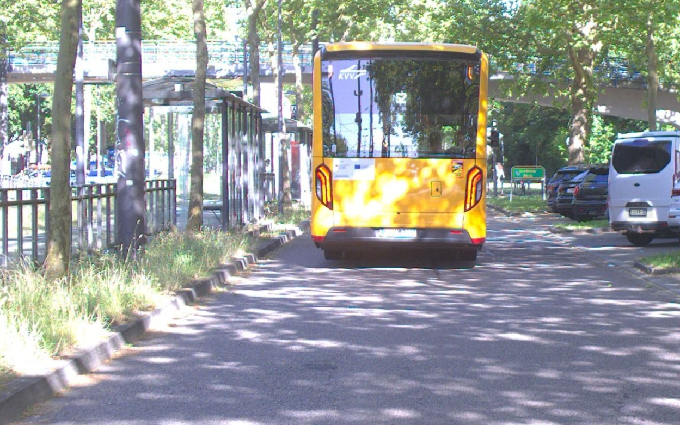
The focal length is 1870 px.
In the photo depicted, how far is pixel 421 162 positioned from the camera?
2613 centimetres

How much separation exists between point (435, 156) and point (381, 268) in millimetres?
1776

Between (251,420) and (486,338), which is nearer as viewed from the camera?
(251,420)

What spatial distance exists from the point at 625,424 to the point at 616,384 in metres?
1.94

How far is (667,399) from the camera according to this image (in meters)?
11.9

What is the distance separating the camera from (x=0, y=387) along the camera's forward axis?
11173 millimetres

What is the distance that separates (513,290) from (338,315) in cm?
430

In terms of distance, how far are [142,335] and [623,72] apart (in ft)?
182

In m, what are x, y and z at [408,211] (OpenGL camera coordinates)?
(0.96, 0.01, -26.21)

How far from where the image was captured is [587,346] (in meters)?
15.3

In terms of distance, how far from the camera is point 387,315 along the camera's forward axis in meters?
18.1

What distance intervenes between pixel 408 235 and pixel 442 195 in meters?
0.75

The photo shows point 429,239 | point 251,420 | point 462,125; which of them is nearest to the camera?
point 251,420

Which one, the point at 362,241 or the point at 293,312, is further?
the point at 362,241

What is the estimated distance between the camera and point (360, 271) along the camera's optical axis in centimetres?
2538

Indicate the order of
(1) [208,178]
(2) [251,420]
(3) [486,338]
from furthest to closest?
(1) [208,178]
(3) [486,338]
(2) [251,420]

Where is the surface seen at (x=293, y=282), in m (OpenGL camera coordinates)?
(-0.57, -0.85, -22.94)

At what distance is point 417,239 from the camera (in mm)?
26510

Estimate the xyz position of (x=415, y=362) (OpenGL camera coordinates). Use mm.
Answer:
(569, -1129, -14098)

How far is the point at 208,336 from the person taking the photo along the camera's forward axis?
16078 mm

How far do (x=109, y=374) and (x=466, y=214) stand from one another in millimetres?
13565

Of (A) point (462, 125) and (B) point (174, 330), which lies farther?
(A) point (462, 125)

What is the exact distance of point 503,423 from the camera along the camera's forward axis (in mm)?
10935
